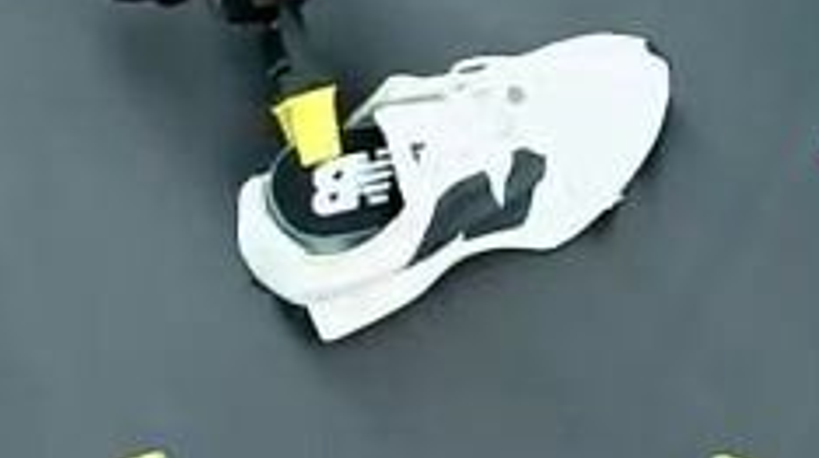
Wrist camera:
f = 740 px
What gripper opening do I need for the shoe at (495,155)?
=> 4.3 in wide.
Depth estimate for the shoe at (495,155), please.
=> About 16.3 in.
